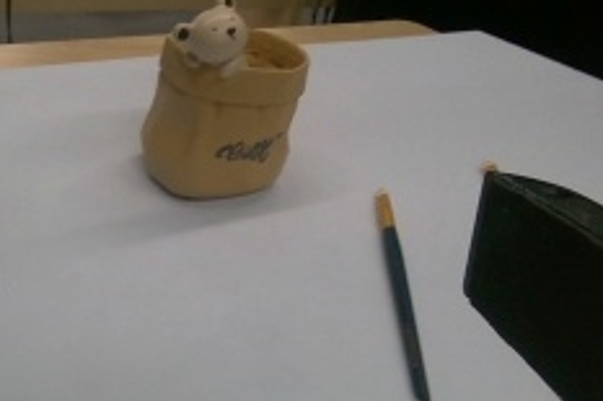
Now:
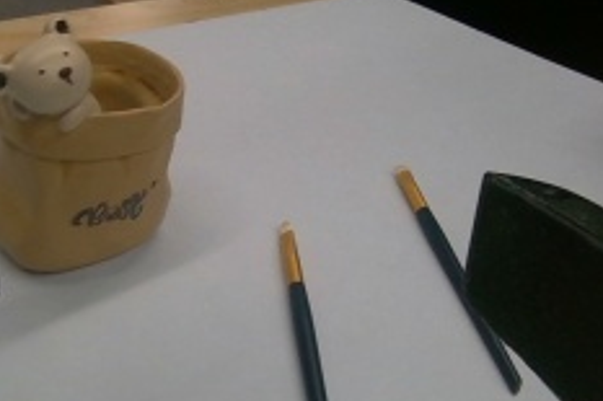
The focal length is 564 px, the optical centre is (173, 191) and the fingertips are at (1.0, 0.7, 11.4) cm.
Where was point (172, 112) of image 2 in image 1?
[299, 77]
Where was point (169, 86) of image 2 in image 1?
[295, 62]
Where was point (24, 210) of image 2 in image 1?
[179, 143]
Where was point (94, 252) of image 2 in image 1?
[227, 185]
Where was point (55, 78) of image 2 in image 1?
[224, 35]
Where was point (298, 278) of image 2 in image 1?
[391, 224]
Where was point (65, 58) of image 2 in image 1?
[232, 21]
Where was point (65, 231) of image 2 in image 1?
[210, 162]
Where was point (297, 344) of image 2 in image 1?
[387, 265]
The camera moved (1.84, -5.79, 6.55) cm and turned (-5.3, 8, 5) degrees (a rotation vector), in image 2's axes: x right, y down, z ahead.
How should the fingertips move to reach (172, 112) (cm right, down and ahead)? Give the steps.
Same point in image 1: (299, 77)
Lens distortion: small
With the camera's turn undone = (299, 77) rotated by (5.3, -8, -5) degrees = (208, 17)
Shift in y = 17 − 112 = -95 px
Pixels from centre = 17 − 191 = -174 px
Depth = (focal length × move down − pixels from centre × move ahead) / shift = (564 × (-5.79) − (-174) × 6.55) / (-95) = (-3265.56 − (-1139.7)) / (-95) = -2125.86 / (-95) = 22.4 cm
Right of the camera = (x − centre x) × depth / focal length = (172 − 173) × 22.4 / 564 = 0.0 cm
Down from the camera = (y − centre y) × depth / focal length = (112 − 191) × 22.4 / 564 = -3.1 cm
From the fingertips = (right, down, depth) − fingertips = (0.0, -3.1, 22.4) − (1.0, 0.7, 11.4) = (-1.0, -3.8, 11.0) cm
If I closed now, would that point be between the fingertips? no
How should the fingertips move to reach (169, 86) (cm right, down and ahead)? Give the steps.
Same point in image 1: (295, 62)
Lens distortion: small
With the camera's turn undone = (295, 62) rotated by (5.3, -8, -5) degrees = (203, 2)
Shift in y = 2 − 86 = -84 px
Pixels from centre = 2 − 191 = -189 px
Depth = (focal length × move down − pixels from centre × move ahead) / shift = (564 × (-5.79) − (-189) × 6.55) / (-84) = (-3265.56 − (-1237.95)) / (-84) = -2027.61 / (-84) = 24.1 cm
Right of the camera = (x − centre x) × depth / focal length = (169 − 173) × 24.1 / 564 = -0.2 cm
Down from the camera = (y − centre y) × depth / focal length = (86 − 191) × 24.1 / 564 = -4.5 cm
From the fingertips = (right, down, depth) − fingertips = (-0.2, -4.5, 24.1) − (1.0, 0.7, 11.4) = (-1.2, -5.2, 12.7) cm
If I closed now, would that point be between the fingertips? no
